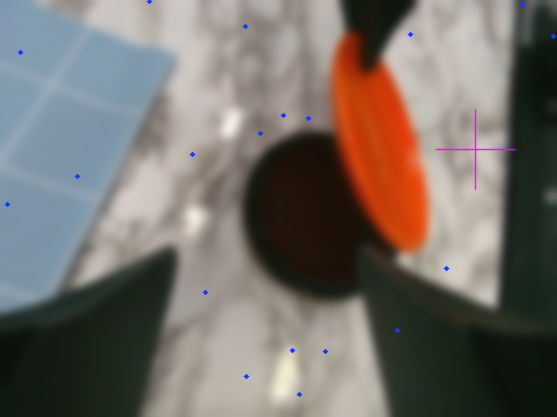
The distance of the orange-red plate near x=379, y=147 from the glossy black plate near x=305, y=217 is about 8.8 centimetres.
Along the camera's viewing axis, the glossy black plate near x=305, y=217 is 30.1 centimetres out.
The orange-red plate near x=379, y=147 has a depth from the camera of 25.2 centimetres.
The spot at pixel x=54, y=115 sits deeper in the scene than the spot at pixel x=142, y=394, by 16.5 centimetres.
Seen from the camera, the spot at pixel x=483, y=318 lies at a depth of 7.3 centimetres.
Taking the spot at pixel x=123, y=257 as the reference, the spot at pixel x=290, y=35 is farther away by 10.6 centimetres.
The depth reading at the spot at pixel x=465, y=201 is 37.3 centimetres.
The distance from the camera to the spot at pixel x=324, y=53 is 37.8 centimetres.
